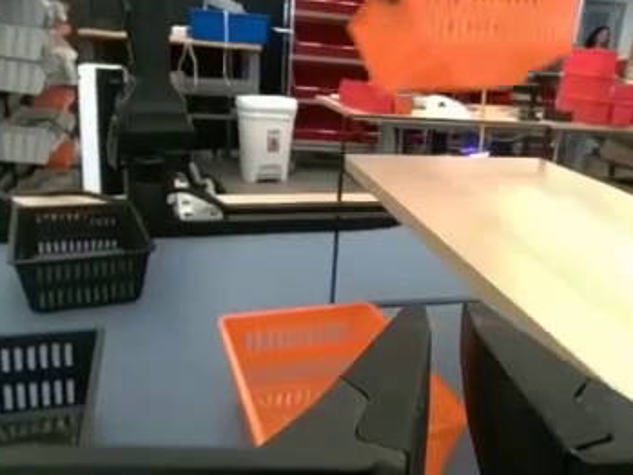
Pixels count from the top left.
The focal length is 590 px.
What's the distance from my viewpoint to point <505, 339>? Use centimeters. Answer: Approx. 8.6 centimeters.
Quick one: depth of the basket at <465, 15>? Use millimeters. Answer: Approx. 385 millimeters.
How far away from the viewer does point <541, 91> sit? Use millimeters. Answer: Approx. 3656 millimeters.
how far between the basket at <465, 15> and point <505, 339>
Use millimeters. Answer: Approx. 349 millimeters.
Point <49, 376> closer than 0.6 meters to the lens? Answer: Yes.
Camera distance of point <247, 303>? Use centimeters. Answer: Approx. 52.5 centimeters.
